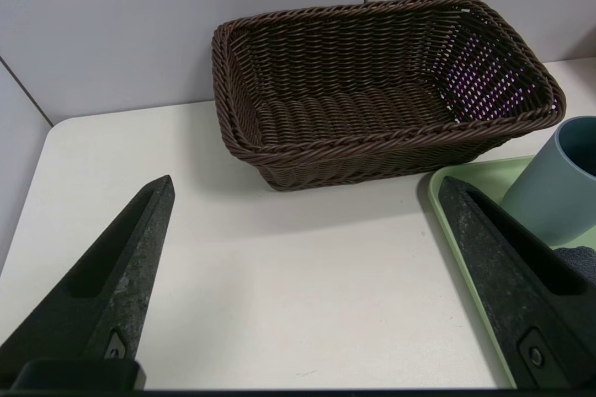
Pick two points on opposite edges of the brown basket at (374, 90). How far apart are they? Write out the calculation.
Actual size ≈ 29.8 cm
Edges: (217, 109), (545, 69)
Apparent size = √((545 − 217)² + (109 − 69)²) = 330 px
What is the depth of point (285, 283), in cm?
32.1
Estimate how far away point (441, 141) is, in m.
0.283
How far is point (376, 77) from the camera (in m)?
0.441
